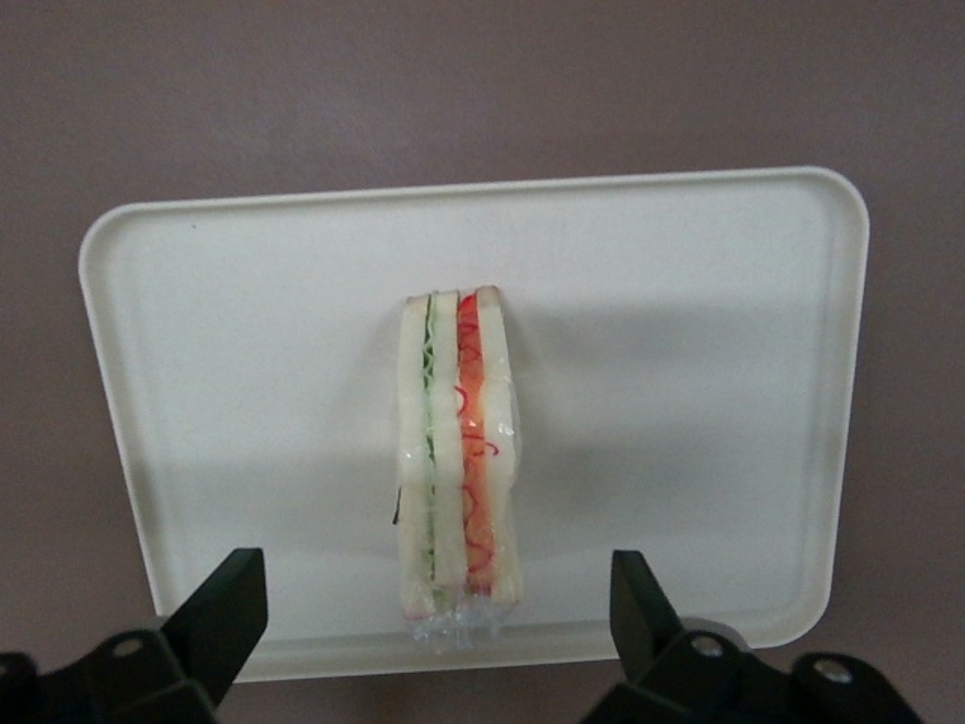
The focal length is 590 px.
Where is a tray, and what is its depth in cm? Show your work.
Position in the image: (679, 392)
Edge pixels: (117, 447), (851, 405)
Apparent span = √((851 − 117)² + (447 − 405)²) = 735 px
Real span ≈ 39.2 cm
Distance = focal length × real span / apparent span = 590 × 39.2 / 735 = 31.5 cm
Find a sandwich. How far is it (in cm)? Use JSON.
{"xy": [457, 460], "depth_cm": 23.7}
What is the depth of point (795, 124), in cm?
27.8
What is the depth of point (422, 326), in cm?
27.0
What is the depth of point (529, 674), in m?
0.352
